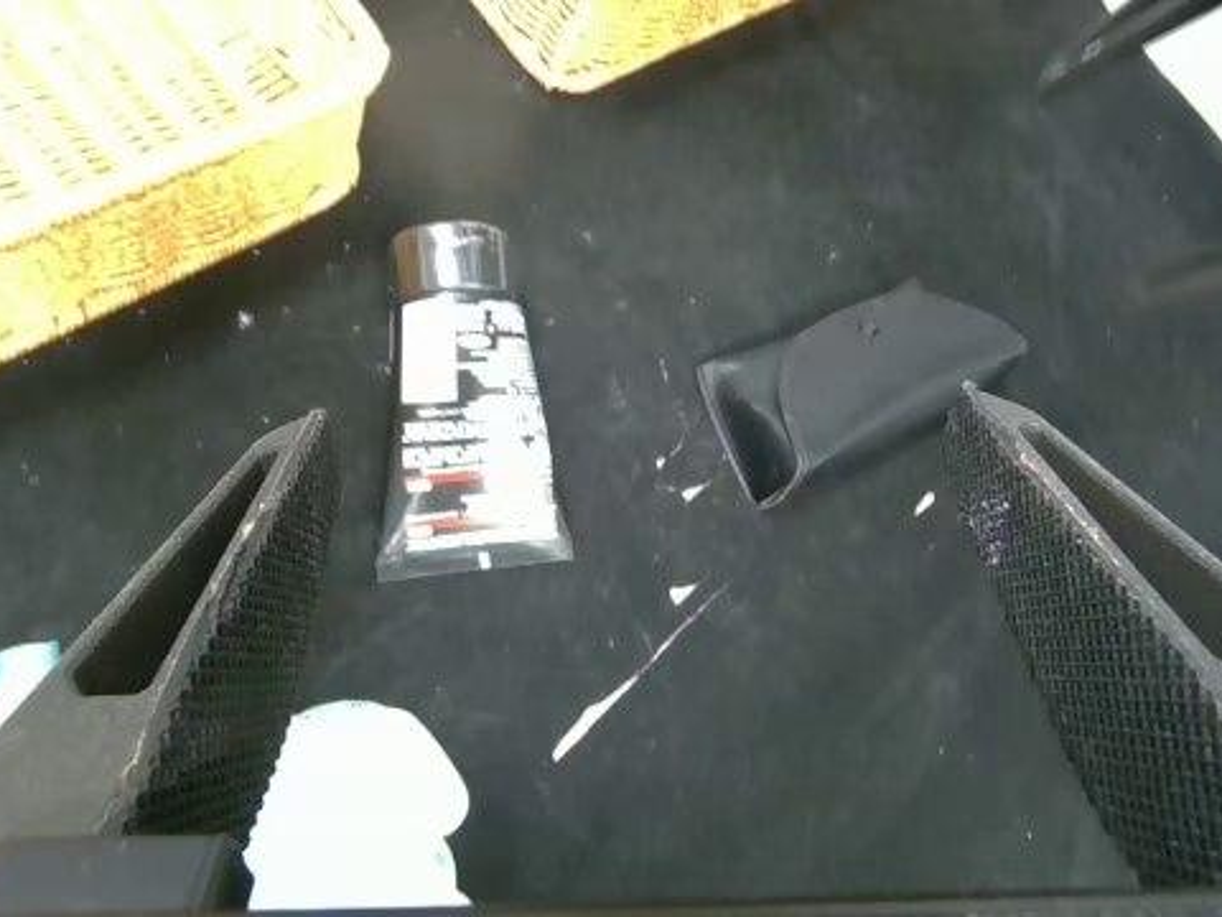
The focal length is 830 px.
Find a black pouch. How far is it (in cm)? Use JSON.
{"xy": [821, 396], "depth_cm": 37.7}
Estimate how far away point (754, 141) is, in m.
0.447
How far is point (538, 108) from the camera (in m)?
0.400
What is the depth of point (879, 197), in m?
0.468
